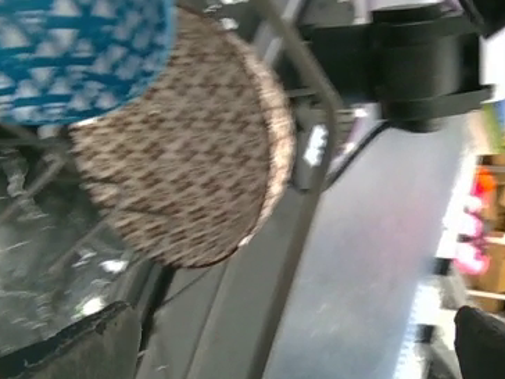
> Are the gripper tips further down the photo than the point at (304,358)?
No
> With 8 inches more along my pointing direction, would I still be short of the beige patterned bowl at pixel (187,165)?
No
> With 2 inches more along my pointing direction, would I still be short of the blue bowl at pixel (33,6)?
Yes
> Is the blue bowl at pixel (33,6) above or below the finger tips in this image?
Above
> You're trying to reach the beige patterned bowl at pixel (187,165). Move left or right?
Left
